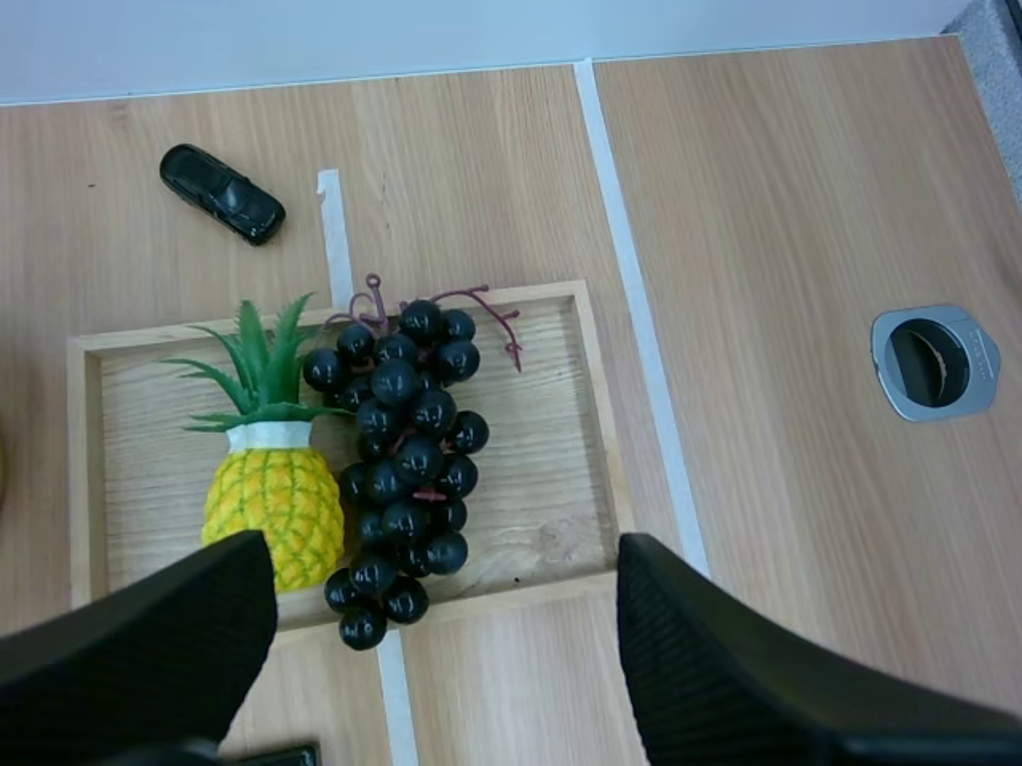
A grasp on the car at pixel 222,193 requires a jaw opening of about 1.1 inches.
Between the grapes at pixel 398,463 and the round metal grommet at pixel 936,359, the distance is 13.0 inches.
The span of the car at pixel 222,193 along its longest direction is 2.8 inches.
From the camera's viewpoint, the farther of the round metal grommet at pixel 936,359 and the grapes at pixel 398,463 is the round metal grommet.
